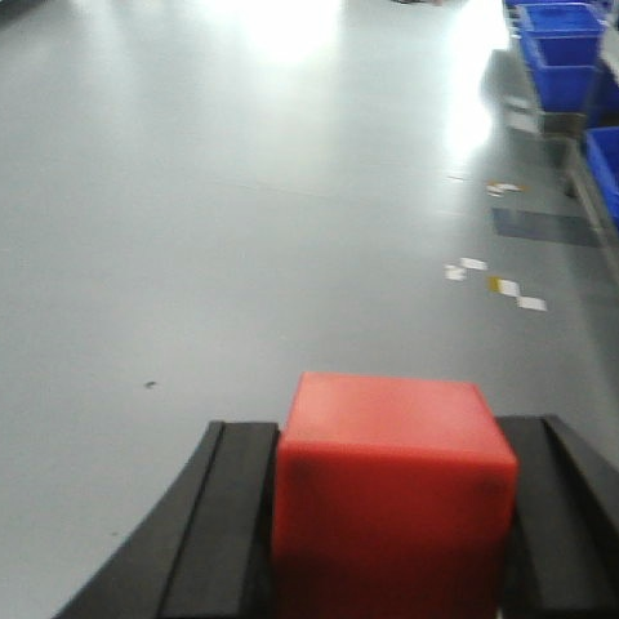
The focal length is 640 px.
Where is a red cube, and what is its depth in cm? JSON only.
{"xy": [399, 467], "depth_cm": 9.0}
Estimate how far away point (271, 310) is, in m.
1.67
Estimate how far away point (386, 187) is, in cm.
225.1
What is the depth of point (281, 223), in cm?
200.6
